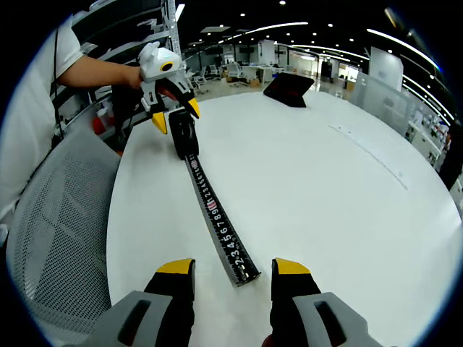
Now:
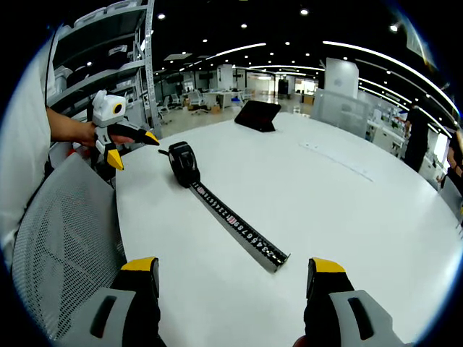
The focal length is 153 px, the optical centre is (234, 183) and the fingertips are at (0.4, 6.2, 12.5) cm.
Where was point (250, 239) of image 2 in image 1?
[223, 235]
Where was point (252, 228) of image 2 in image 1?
[229, 221]
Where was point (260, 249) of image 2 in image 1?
[229, 251]
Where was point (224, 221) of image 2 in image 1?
[203, 205]
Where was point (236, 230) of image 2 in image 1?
[211, 220]
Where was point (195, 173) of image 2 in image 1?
[193, 144]
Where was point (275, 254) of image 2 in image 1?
[245, 263]
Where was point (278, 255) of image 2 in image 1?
[249, 266]
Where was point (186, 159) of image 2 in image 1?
[181, 128]
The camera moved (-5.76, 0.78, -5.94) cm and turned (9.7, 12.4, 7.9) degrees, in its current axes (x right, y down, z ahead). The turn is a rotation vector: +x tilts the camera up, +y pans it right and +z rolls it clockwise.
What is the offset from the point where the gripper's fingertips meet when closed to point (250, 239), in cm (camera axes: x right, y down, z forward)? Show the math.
Same point in image 1: (223, 235)
Lens distortion: small
Corrected for the turn = (223, 235) rotated by (-9.7, -12.4, -7.9) degrees = (197, 272)
Shift in x = 197 − 250 = -53 px
Pixels from centre = 197 − 234 = -37 px
Depth = (focal length × move right − pixels from centre × move ahead) / shift = (153 × (-5.76) − (-37) × (-5.94)) / (-53) = (-881.28 − 219.78) / (-53) = -1101.06 / (-53) = 20.8 cm
Right of the camera ≈ 2.4 cm
Down from the camera ≈ 8.0 cm
Offset = (right, down, depth) − fingertips = (2.4, 8.0, 20.8) − (0.4, 6.2, 12.5) = (2.0, 1.8, 8.3) cm
Between the fingers? no
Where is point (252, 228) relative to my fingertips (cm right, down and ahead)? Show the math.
Same point in image 1: (229, 221)
Lens distortion: small
Corrected for the turn = (229, 221) rotated by (-9.7, -12.4, -7.9) degrees = (202, 254)
Shift in x = 202 − 252 = -50 px
Pixels from centre = 202 − 234 = -32 px
Depth = (focal length × move right − pixels from centre × move ahead) / shift = (153 × (-5.76) − (-32) × (-5.94)) / (-50) = (-881.28 − 190.08) / (-50) = -1071.36 / (-50) = 21.4 cm
Right of the camera ≈ 2.7 cm
Down from the camera ≈ 6.5 cm
Offset = (right, down, depth) − fingertips = (2.7, 6.5, 21.4) − (0.4, 6.2, 12.5) = (2.3, 0.3, 8.9) cm
Between the fingers? no
